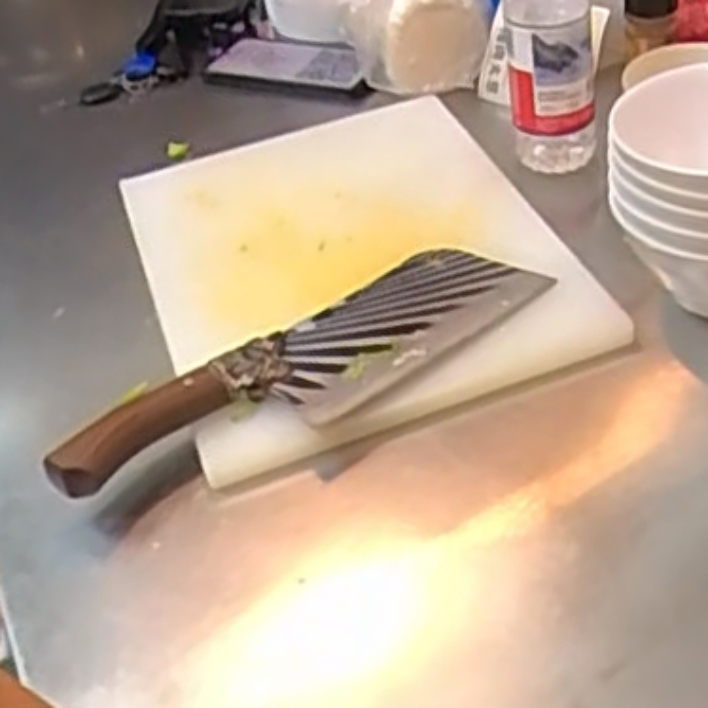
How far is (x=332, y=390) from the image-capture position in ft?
2.21

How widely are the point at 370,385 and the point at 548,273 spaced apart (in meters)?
0.15

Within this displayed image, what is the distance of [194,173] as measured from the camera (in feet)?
2.99

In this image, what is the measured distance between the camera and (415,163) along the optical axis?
0.89 meters

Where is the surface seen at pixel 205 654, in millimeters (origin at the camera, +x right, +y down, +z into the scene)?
(-69, 141, 579)

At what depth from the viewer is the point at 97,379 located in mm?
757

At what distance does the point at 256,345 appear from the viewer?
0.70 metres

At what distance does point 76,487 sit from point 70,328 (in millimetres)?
202

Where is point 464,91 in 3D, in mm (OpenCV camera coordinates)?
(94, -224, 962)

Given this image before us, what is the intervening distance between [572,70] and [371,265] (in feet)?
0.67

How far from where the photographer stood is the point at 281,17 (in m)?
1.09

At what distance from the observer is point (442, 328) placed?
703mm

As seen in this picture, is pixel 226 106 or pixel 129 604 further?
pixel 226 106

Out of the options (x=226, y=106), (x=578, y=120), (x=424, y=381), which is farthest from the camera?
(x=226, y=106)

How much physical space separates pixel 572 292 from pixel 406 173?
21.3cm

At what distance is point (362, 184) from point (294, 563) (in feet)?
1.18

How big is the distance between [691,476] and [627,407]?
6.2 centimetres

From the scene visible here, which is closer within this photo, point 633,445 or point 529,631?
point 529,631

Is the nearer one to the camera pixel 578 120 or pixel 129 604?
pixel 129 604

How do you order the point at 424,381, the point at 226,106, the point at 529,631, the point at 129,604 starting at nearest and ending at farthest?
the point at 529,631 → the point at 129,604 → the point at 424,381 → the point at 226,106

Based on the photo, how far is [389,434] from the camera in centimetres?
66.5

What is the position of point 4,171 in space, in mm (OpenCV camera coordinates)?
(-298, -158, 1003)

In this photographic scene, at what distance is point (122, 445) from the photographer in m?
0.64
